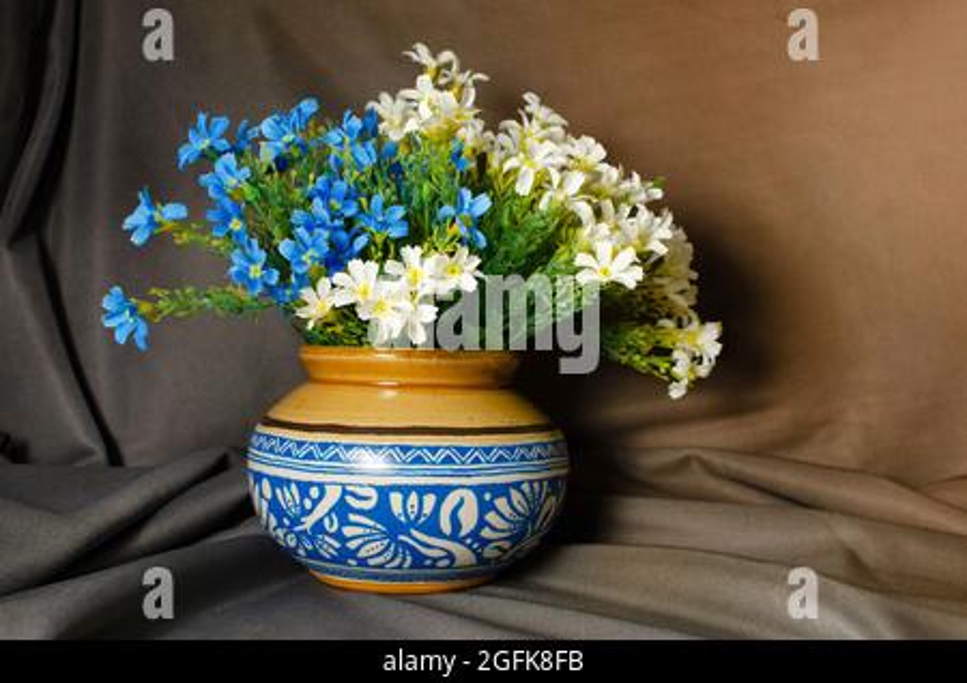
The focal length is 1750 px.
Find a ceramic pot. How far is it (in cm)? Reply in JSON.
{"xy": [407, 469], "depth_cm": 91.9}
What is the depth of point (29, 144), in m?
1.229
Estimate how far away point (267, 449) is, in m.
0.955
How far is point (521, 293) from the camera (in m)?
0.956
